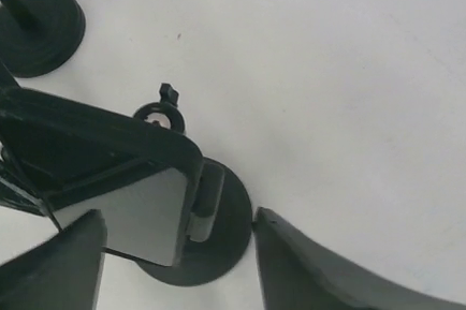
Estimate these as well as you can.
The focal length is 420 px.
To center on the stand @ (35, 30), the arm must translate left.
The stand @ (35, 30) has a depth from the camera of 44.0 centimeters.
